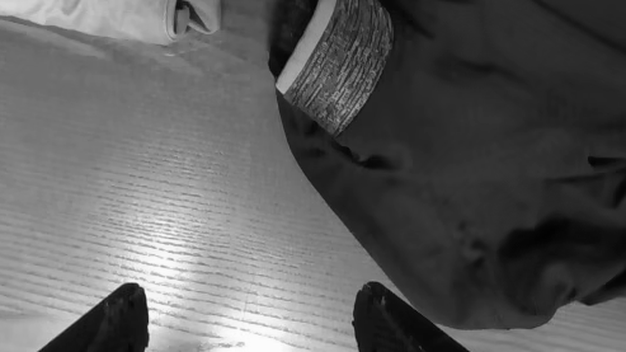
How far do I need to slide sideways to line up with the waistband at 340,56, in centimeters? right by 4.9 cm
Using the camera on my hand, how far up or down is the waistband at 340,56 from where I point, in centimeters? up by 2.1 cm
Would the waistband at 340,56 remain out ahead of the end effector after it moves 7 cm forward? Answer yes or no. yes
